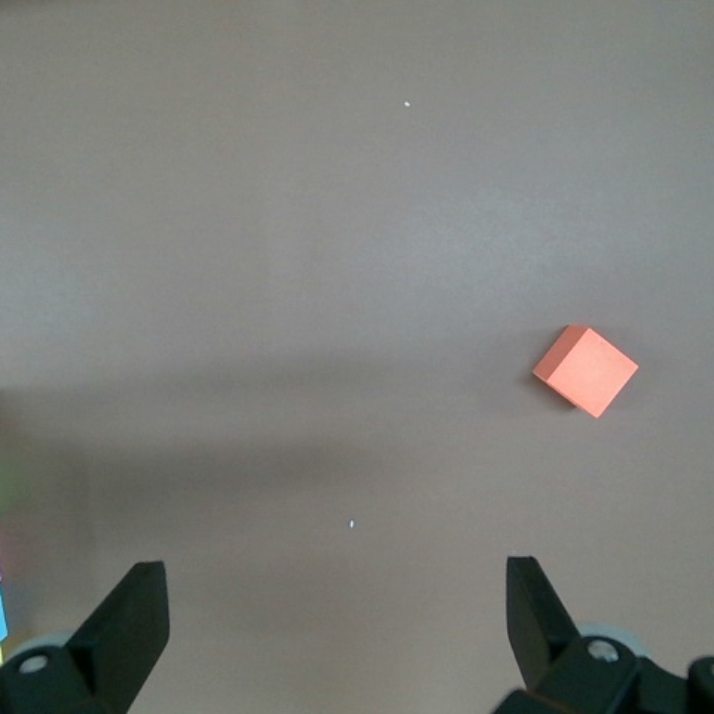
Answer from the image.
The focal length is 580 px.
| gripper translation to the orange cube at pixel x=582, y=368 | Right 20.4 centimetres; up 0.9 centimetres; forward 36.6 centimetres |
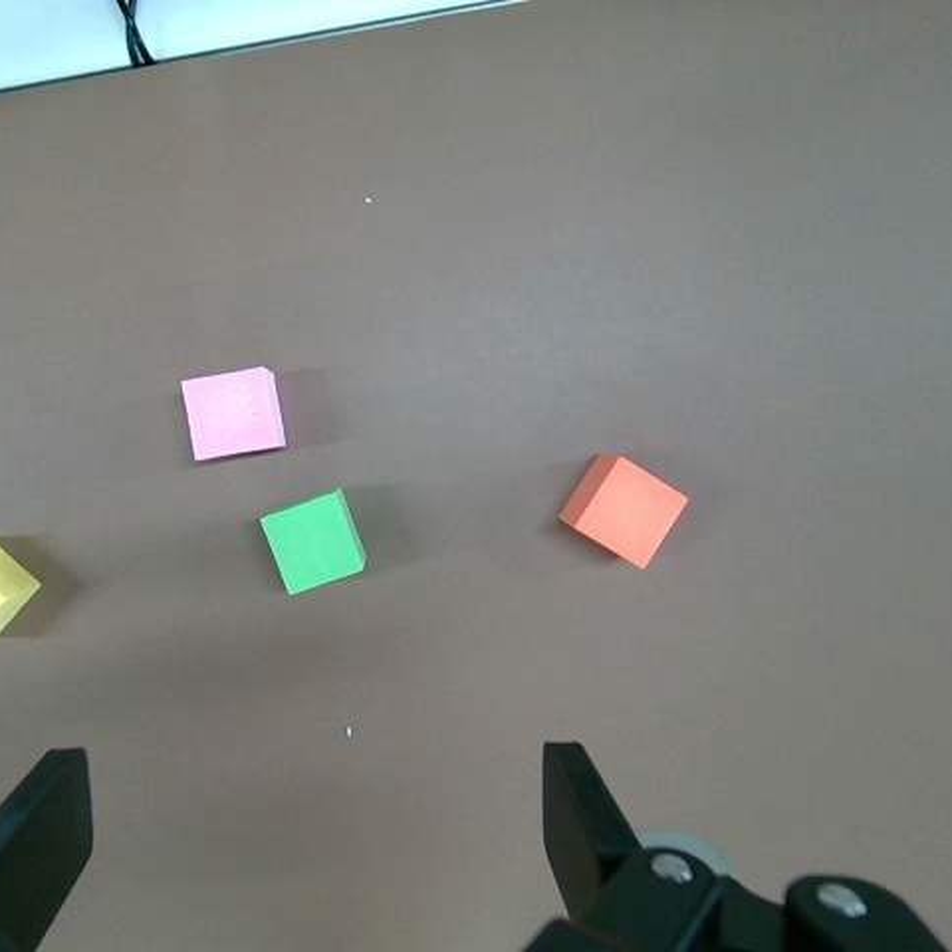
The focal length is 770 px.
| gripper translation to the pink block at pixel x=233, y=407 | Left 8.4 centimetres; up 6.5 centimetres; forward 41.1 centimetres |
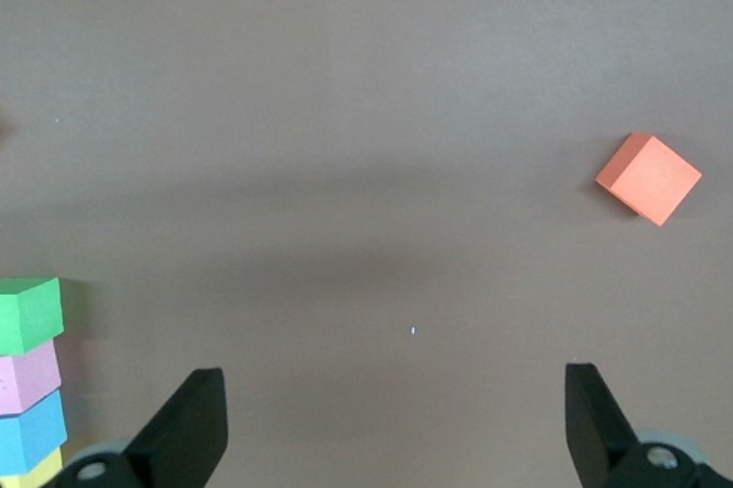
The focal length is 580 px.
| gripper translation to the orange cube at pixel x=647, y=174 | Right 21.0 centimetres; up 0.9 centimetres; forward 36.5 centimetres |
